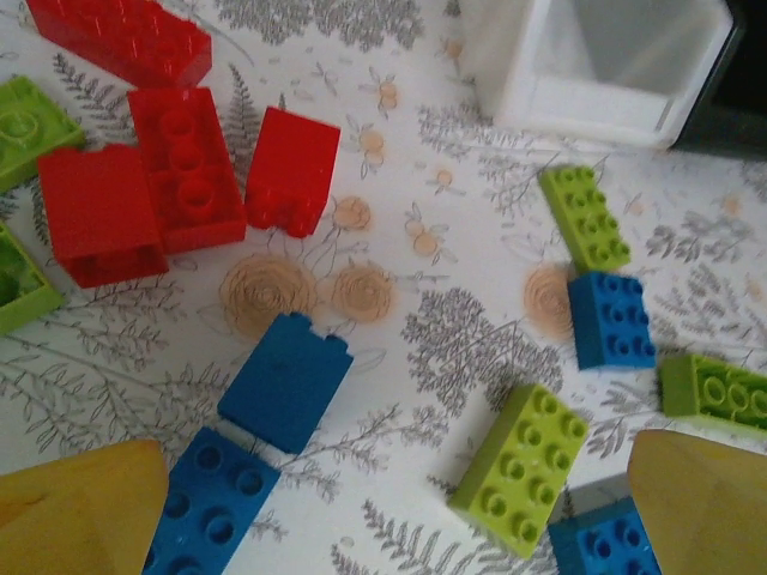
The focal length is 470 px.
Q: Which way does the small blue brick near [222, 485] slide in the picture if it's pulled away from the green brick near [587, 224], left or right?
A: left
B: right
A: A
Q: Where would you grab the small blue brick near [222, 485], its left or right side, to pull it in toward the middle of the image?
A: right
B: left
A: A
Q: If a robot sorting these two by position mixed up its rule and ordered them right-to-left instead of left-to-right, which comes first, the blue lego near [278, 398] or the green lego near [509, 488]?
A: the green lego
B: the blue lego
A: A
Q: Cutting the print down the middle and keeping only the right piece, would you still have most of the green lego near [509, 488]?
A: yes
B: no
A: A
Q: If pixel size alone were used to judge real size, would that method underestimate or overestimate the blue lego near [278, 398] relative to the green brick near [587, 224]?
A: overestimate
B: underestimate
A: A
